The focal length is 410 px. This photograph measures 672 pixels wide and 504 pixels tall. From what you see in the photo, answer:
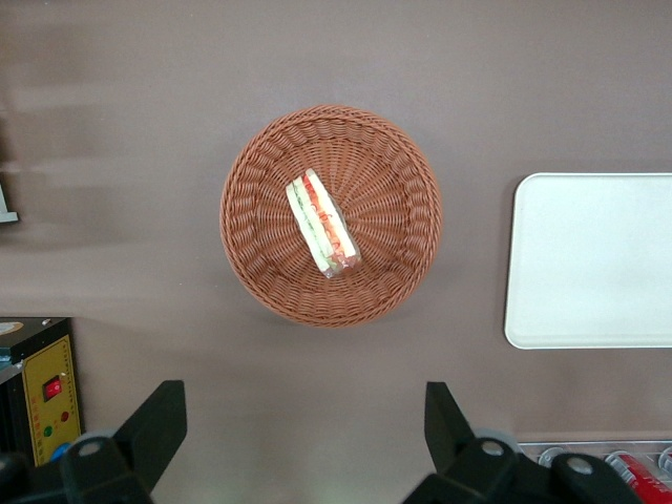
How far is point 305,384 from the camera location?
25.22 inches

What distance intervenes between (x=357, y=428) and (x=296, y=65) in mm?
555

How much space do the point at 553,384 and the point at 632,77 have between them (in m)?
0.465

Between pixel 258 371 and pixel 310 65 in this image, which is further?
pixel 258 371

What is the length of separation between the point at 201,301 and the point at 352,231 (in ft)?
0.827

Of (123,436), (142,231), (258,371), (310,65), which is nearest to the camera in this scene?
(123,436)

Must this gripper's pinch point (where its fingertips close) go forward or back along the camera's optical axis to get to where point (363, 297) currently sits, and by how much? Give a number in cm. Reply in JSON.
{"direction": "forward", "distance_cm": 42.1}

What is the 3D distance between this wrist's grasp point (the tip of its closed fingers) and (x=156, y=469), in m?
0.060

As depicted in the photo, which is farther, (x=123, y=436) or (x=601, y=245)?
(x=601, y=245)

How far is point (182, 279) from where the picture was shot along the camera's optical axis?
0.607 m

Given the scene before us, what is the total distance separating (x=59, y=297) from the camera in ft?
1.999

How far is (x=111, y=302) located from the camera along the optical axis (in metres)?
0.612

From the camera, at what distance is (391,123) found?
0.514 m

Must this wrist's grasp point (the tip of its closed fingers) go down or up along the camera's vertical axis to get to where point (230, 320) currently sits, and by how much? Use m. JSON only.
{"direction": "down", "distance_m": 0.044}

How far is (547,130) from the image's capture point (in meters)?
0.573

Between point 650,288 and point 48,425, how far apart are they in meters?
0.901

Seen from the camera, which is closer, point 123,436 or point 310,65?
point 123,436

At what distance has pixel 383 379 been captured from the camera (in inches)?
25.21

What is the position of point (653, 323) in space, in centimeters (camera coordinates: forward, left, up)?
(62.8, -48.8, -10.3)

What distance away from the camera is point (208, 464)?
0.665 m

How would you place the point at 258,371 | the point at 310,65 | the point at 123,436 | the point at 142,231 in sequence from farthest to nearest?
the point at 258,371, the point at 142,231, the point at 310,65, the point at 123,436

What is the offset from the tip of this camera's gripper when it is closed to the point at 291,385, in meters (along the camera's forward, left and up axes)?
(0.477, 0.063, -0.150)

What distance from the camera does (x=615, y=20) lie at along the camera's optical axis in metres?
0.548

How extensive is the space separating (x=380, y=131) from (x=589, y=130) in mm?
308

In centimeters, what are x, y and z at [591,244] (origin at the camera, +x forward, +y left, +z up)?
(60.3, -37.6, 2.0)

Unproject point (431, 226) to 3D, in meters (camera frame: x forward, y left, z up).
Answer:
(0.539, -0.122, 0.041)

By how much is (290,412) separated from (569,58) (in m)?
0.660
